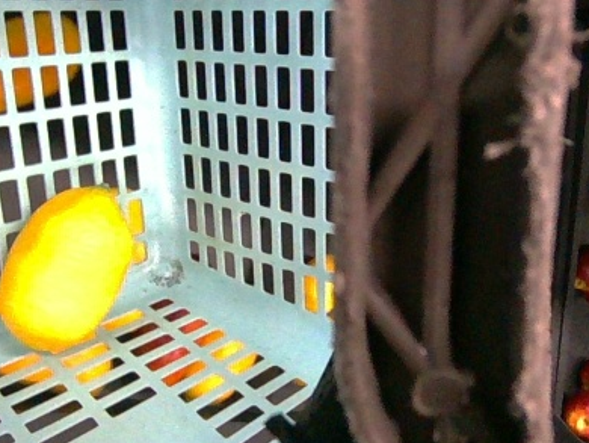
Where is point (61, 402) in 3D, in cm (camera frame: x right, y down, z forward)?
(-10.5, 8.2, 28.9)

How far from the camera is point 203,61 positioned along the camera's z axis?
0.323 metres

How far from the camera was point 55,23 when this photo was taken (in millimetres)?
304

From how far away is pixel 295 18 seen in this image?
272mm

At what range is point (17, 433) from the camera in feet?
0.893

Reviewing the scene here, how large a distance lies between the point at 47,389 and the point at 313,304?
5.19 inches

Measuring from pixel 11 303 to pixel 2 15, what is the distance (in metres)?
0.135

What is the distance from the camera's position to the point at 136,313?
13.65 inches

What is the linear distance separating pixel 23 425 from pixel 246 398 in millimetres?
96

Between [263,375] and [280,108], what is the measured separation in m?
0.130

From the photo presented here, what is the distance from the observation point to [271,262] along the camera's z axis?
331 mm

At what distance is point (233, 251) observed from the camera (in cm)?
35.1

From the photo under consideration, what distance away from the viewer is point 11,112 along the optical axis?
30.0 centimetres

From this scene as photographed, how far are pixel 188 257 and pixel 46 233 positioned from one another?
9.7 centimetres

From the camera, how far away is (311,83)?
0.904 ft

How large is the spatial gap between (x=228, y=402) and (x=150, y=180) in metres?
0.140

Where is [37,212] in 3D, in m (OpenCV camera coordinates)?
(-0.127, -0.005, 0.309)

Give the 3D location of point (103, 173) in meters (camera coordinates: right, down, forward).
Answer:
(-0.105, -0.027, 0.340)
